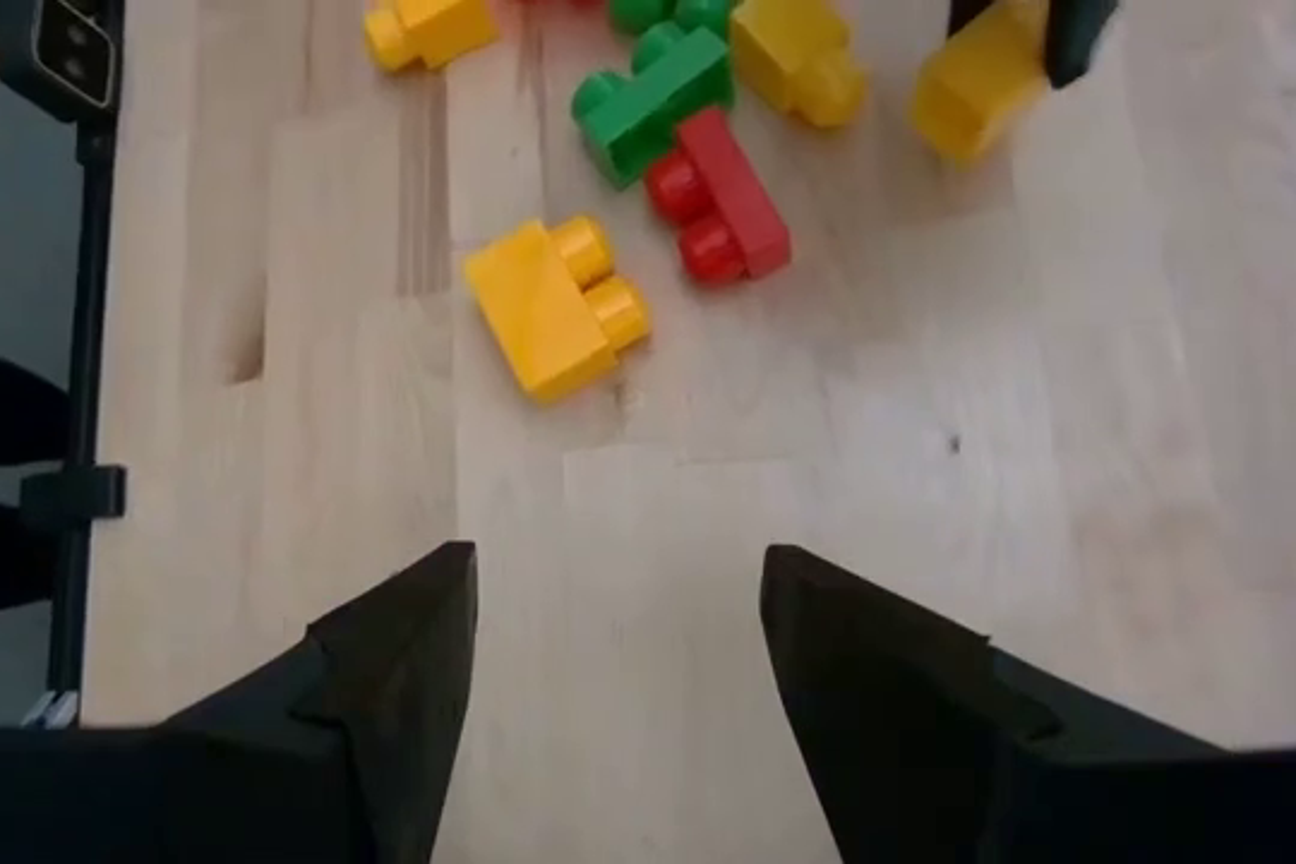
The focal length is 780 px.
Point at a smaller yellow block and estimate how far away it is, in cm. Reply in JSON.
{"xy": [438, 34], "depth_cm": 35.2}
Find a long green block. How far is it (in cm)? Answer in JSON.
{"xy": [630, 109], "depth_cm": 31.1}
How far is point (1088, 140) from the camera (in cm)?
30.1
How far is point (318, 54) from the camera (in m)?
0.388
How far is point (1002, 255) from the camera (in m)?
0.301
